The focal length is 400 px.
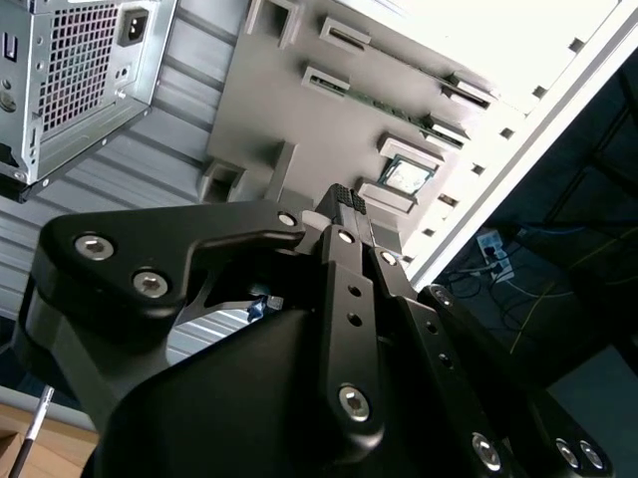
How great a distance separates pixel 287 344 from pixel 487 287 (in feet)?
4.95

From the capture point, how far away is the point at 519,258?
1.35 meters

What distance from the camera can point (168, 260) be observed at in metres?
0.08

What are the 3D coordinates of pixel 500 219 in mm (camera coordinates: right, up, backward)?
(601, 59, -1289)

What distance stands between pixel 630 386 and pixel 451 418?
5.774 ft

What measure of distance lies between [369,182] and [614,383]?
1603mm

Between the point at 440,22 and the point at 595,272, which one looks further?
the point at 595,272

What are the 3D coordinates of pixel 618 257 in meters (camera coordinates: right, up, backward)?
(1.030, -0.069, -1.336)

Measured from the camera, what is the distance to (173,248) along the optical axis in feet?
0.27

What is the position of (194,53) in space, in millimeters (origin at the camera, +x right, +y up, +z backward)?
(-102, 152, -324)

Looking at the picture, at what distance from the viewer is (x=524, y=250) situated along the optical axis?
4.367 ft

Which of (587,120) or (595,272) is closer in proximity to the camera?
(587,120)

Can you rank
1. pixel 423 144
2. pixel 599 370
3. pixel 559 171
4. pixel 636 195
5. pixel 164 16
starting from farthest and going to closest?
pixel 599 370 > pixel 559 171 > pixel 636 195 > pixel 423 144 > pixel 164 16

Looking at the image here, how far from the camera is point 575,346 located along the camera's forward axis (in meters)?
1.57

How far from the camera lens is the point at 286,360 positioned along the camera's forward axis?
76 millimetres

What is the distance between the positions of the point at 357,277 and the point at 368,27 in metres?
0.26

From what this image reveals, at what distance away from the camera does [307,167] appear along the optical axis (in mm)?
366

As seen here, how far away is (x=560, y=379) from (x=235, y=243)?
196.0cm

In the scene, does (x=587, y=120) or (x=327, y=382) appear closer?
(x=327, y=382)

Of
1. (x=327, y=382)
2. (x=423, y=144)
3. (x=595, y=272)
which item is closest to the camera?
(x=327, y=382)

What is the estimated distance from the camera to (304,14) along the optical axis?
296 millimetres

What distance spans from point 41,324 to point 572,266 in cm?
159.7

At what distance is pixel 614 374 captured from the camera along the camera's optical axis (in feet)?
4.73
